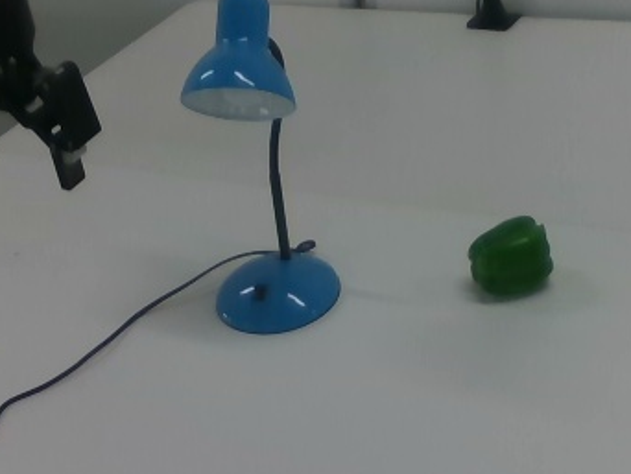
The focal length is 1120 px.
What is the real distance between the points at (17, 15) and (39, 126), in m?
0.082
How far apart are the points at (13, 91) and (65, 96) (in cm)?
4.4
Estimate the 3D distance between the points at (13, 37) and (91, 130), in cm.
8.4
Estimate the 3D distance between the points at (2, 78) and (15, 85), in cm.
1.1
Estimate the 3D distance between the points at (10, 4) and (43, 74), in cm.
5.2
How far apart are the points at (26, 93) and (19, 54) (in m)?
0.030
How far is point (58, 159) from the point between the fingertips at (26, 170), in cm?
5.9
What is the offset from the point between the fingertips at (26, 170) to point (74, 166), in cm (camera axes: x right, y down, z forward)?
4.7, 0.0, -3.8
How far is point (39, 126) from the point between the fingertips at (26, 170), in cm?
7.4
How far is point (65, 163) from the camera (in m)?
0.834
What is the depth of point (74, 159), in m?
0.835
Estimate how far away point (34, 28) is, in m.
0.798
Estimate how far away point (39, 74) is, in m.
0.790
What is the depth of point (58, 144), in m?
0.816
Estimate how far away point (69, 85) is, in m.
0.791
